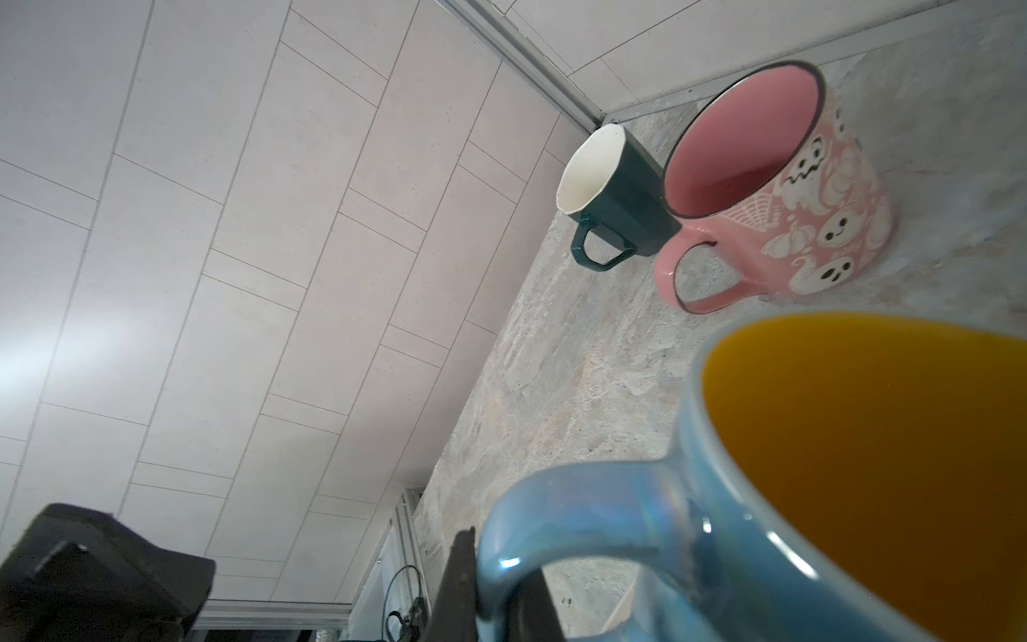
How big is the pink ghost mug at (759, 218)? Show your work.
Actual size ≈ 13.4 cm
Edges: (702, 110), (799, 295)
Size in pixels = sqrt((799 - 702)^2 + (295 - 110)^2) = 209 px
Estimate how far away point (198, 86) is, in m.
0.45
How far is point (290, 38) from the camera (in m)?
0.46
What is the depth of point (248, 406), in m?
0.59
